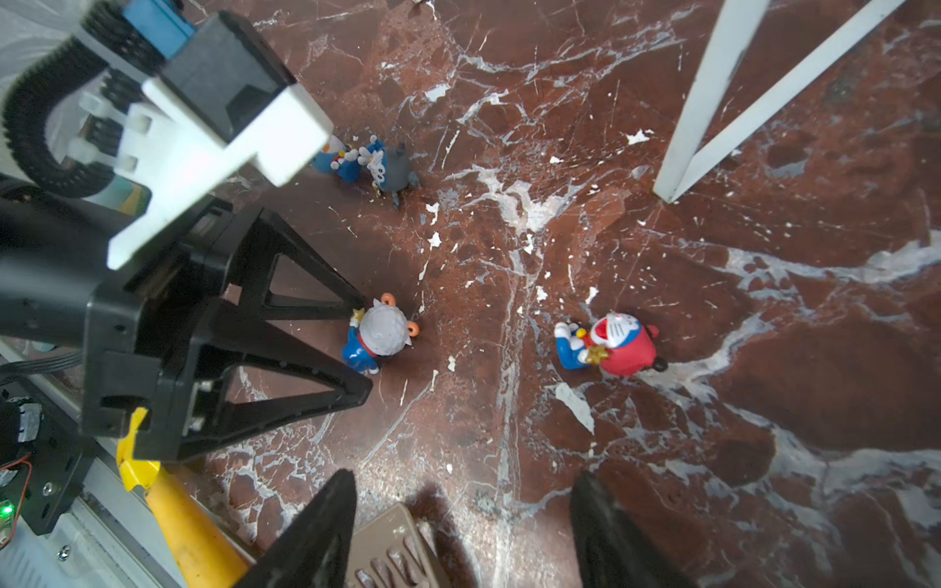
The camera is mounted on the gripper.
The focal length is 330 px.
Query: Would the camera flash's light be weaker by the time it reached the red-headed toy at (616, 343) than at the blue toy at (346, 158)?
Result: No
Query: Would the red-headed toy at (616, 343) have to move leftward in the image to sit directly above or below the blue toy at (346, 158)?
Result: Yes
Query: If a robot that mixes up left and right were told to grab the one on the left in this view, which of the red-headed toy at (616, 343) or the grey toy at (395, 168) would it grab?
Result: The red-headed toy
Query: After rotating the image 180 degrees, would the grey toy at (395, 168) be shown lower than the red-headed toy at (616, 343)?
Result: Yes
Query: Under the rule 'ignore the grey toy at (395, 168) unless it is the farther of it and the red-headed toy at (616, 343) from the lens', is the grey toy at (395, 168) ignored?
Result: No
